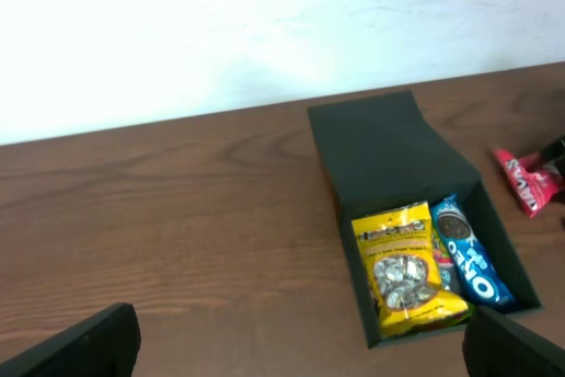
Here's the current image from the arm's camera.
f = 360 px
> To make more packing room between the gripper and the yellow packet at x=418, y=307, which direction should the yellow packet at x=418, y=307 be pushed, as seen from the camera, right or left?
Right
> Which sideways direction, right or left, would bring the gripper nearer to the yellow packet at x=418, y=307 as the camera sees it?
Right
> Hit the Oreo packet at x=486, y=289 from its right side, as seen in the image: would it move toward the picture's middle?
Yes
